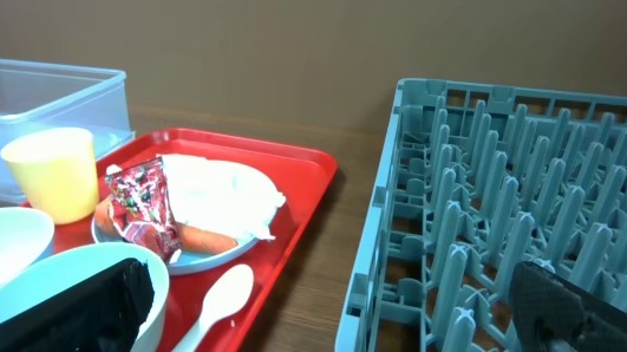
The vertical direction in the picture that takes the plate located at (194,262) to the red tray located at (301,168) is up.
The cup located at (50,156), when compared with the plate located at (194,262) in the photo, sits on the left.
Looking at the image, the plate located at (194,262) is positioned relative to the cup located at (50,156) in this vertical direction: down.
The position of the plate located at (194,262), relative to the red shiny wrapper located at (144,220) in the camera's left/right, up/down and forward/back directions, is 5 cm right, 3 cm down and 2 cm back.
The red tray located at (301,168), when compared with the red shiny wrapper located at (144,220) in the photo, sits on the right.
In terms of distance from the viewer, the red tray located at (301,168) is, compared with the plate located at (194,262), farther.
